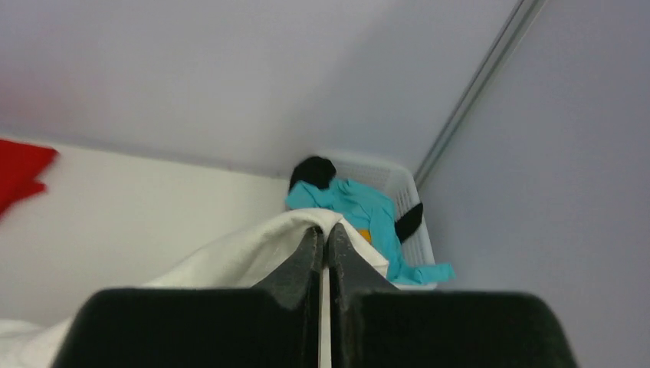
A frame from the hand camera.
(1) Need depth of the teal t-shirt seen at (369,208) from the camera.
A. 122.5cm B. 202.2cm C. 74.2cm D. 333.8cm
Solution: C. 74.2cm
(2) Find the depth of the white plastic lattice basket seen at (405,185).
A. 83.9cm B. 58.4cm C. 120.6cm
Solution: A. 83.9cm
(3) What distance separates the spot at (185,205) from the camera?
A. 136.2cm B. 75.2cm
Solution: B. 75.2cm
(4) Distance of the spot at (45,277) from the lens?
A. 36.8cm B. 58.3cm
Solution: B. 58.3cm
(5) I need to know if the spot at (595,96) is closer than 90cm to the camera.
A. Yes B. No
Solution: A. Yes
